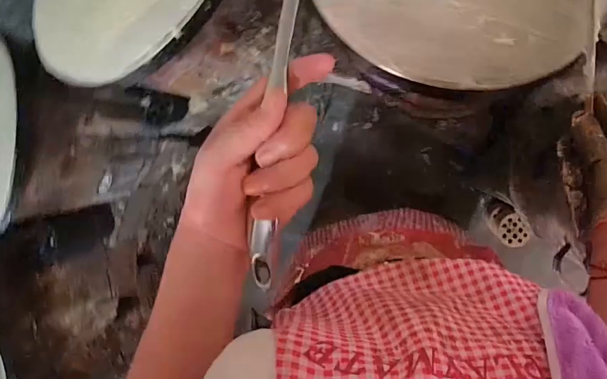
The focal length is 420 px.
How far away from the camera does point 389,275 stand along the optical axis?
344 millimetres

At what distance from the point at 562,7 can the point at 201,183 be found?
428 millimetres

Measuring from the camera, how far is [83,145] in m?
0.807

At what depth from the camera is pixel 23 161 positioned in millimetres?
683

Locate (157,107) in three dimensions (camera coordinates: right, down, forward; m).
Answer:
(-0.364, -0.199, 0.981)

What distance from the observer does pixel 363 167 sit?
1.246 metres

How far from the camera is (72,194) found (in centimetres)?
82.9

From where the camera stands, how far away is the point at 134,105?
920 millimetres

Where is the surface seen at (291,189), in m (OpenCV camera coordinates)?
(-0.008, 0.000, 0.275)

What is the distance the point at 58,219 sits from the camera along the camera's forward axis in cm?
90.9

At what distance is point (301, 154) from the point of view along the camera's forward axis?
0.271 metres

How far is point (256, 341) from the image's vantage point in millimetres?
241

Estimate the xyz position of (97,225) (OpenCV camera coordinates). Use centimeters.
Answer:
(-56.7, 8.5, 104.6)
